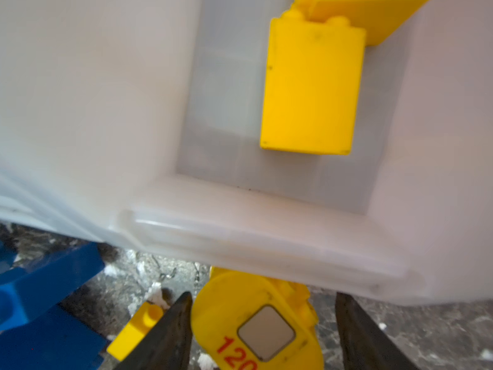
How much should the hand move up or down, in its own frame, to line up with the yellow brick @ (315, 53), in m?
0.093 metres up
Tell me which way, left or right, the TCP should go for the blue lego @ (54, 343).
Left
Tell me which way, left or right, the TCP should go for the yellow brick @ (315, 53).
Right
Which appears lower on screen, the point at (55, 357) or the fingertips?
The point at (55, 357)
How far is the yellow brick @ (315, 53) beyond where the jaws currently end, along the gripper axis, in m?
About 0.018 metres
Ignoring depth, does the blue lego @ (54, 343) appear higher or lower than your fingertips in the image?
Lower
